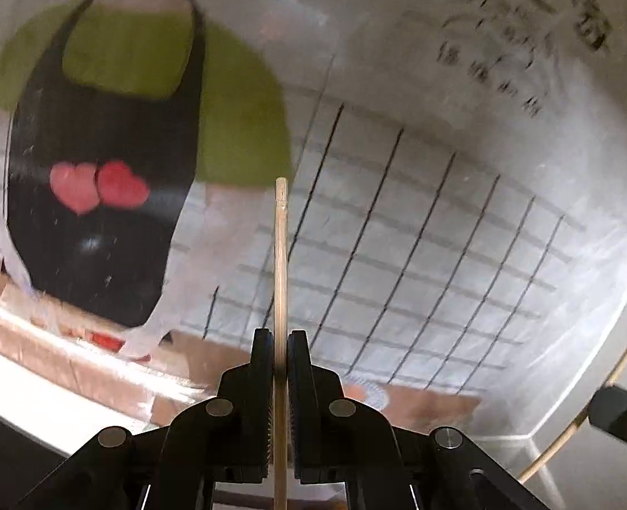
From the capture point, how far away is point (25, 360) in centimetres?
24.5

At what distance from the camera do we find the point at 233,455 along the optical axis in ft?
0.216

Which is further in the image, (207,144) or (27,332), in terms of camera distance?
(27,332)

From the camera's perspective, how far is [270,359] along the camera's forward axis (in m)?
0.102

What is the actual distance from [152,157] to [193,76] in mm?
59

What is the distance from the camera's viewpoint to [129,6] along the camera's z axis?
0.157 metres

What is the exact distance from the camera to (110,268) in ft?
0.749

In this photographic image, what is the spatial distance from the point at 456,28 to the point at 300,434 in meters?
0.238

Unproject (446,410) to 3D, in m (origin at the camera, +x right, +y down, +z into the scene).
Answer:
(0.138, 0.156, 0.307)

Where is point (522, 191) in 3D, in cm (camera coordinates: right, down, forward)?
(16.0, -4.6, 22.5)

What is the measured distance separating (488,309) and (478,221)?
8.1 cm

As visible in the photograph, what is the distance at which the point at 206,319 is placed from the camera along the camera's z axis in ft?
0.817

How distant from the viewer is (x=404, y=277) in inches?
9.65

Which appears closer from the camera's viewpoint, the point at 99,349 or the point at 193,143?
the point at 193,143

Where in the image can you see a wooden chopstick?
[280,262]

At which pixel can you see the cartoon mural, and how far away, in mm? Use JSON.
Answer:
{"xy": [142, 105], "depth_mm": 186}

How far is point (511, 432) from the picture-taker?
0.343 metres

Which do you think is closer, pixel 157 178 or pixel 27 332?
pixel 157 178

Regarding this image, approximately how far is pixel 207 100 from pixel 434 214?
0.166 meters
